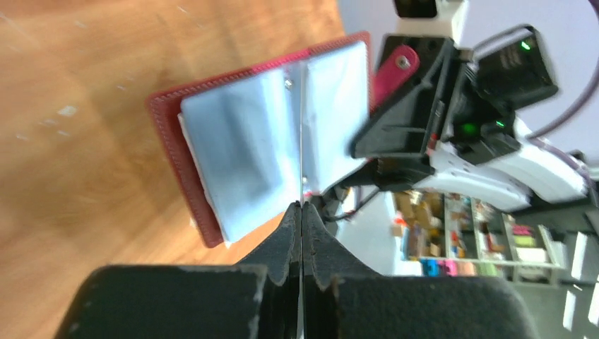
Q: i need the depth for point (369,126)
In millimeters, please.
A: 235 mm
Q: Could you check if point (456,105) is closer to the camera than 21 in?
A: yes
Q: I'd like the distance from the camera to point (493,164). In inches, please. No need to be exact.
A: 17 in
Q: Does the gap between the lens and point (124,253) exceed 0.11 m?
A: yes
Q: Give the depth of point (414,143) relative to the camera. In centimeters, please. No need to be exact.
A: 27 cm
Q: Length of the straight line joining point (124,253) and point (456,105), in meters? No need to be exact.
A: 0.31 m
